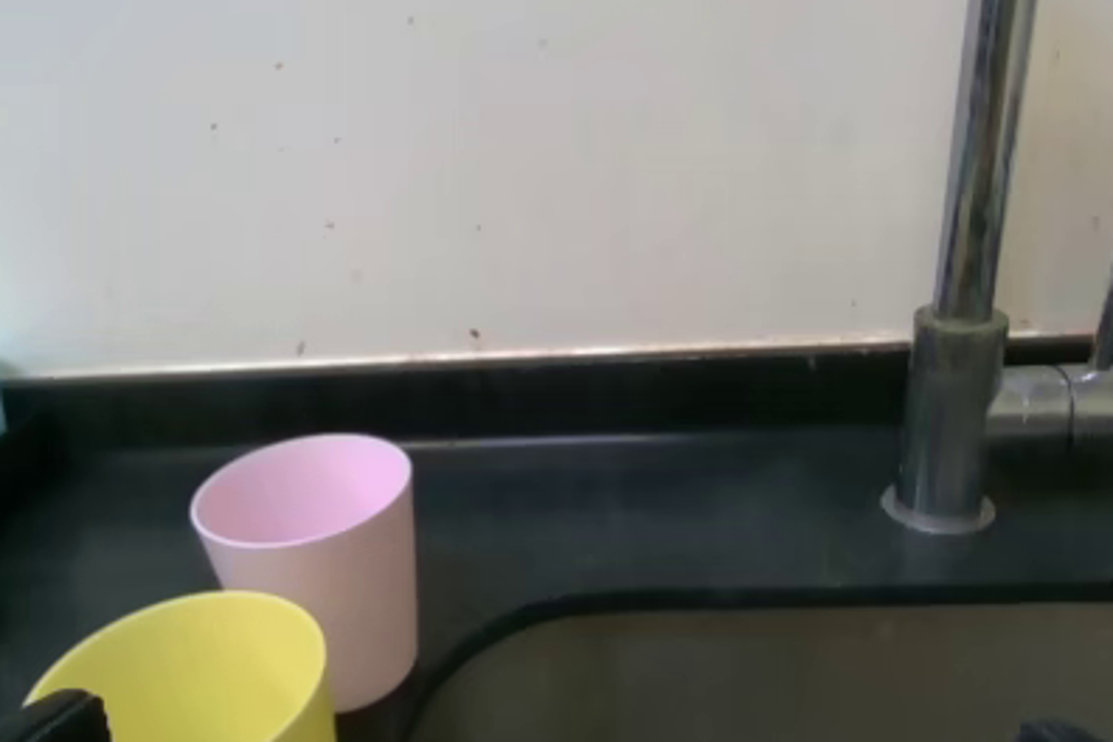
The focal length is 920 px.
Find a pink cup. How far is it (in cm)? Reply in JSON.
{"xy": [304, 504], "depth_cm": 34.0}
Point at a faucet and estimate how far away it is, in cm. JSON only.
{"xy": [973, 400], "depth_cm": 36.4}
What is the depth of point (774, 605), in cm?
35.9
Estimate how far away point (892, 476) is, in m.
0.430
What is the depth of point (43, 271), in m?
0.490
